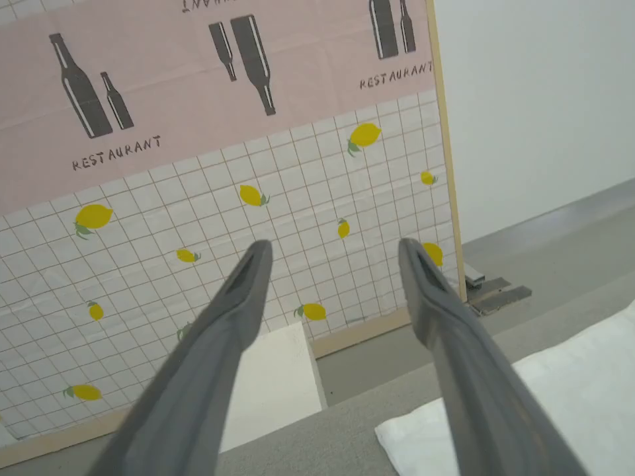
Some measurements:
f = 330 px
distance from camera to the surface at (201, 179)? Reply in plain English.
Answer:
In camera coordinates, the surface at (201, 179) has a depth of 66.3 centimetres.
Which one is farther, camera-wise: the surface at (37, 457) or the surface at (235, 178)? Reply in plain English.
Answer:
Of the surface at (37, 457) and the surface at (235, 178), the one farther from the camera is the surface at (37, 457).
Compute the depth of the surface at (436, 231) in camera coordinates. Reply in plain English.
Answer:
The camera sees the surface at (436, 231) at a depth of 82.1 centimetres.
